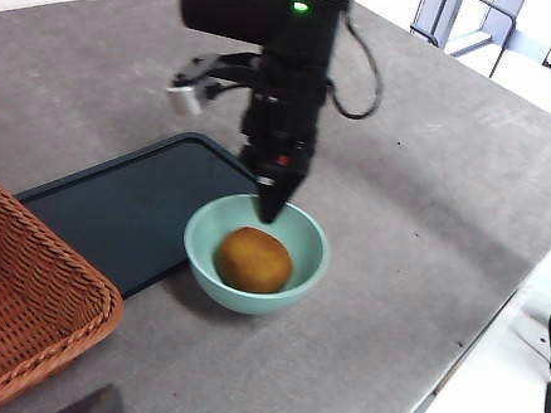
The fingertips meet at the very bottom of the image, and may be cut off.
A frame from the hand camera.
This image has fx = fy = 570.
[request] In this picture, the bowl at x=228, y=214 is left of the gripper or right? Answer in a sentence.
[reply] In the photo, the bowl at x=228, y=214 is found to the left of the gripper.
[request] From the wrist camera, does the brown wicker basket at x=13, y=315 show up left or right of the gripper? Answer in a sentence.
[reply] From the hand's current position, the brown wicker basket at x=13, y=315 is to the left.
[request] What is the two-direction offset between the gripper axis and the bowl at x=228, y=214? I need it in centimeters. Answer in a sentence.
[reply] To center the bowl at x=228, y=214 on the tool axis, the gripper moves 11 centimeters to the left and 8 centimeters down.
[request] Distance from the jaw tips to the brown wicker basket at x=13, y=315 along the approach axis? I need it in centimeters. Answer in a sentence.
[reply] The forward offset of the brown wicker basket at x=13, y=315 from the gripper's fingertips along the gripper's pointing direction is 31 centimeters.
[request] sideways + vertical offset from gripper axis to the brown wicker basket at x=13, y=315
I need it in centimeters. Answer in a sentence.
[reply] In the gripper frame, pointing the fingers straight at the brown wicker basket at x=13, y=315 calls for a shift of 26 centimeters to the left and 13 centimeters down.
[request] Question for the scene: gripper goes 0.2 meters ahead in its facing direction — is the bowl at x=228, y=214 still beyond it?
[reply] yes
